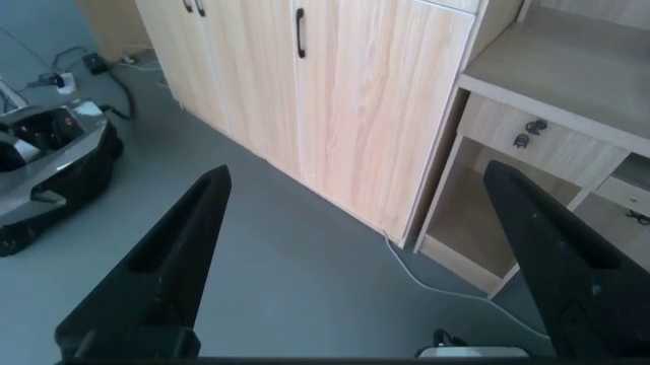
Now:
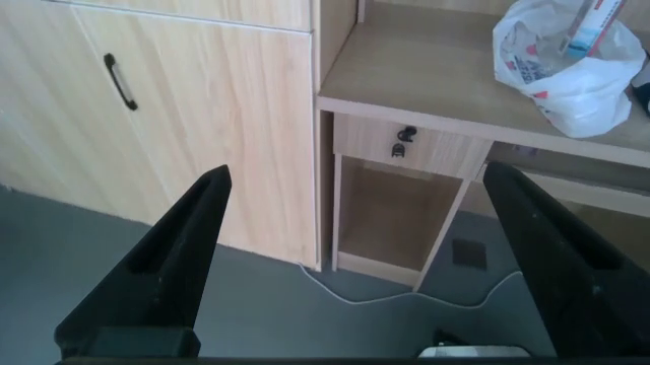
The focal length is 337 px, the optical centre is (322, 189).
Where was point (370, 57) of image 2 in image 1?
[520, 52]
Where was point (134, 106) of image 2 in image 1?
[303, 55]
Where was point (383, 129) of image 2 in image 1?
[513, 117]
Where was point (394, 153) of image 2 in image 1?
[516, 143]
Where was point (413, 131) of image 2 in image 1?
[544, 125]
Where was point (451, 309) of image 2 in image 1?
[522, 328]
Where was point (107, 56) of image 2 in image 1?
[299, 9]
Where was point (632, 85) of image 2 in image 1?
out of view
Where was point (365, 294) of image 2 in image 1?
[438, 282]
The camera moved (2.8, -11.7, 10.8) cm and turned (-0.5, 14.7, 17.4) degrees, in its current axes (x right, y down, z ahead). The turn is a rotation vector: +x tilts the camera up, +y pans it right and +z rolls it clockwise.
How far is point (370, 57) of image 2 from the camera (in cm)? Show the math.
Match in image 1: (520, 52)
Lens distortion: small
With the camera's turn undone = (520, 52) rotated by (0.5, -14.7, -17.4) degrees = (375, 25)
Shift in y = 25 - 57 = -32 px
Pixels from centre = 25 - 189 = -164 px
Depth = (focal length * move down - pixels from centre * move ahead) / shift = (337 * (-11.7) - (-164) * 10.8) / (-32) = (-3942.9 - (-1771.2)) / (-32) = -2171.7 / (-32) = 67.9 cm
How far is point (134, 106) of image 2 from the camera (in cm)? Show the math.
Match in image 1: (303, 55)
Lens distortion: small
With the camera's turn undone = (303, 55) rotated by (0.5, -14.7, -17.4) degrees = (170, 69)
Shift in y = 69 - 106 = -37 px
Pixels from centre = 69 - 189 = -120 px
Depth = (focal length * move down - pixels from centre * move ahead) / shift = (337 * (-11.7) - (-120) * 10.8) / (-37) = (-3942.9 - (-1296)) / (-37) = -2646.9 / (-37) = 71.5 cm
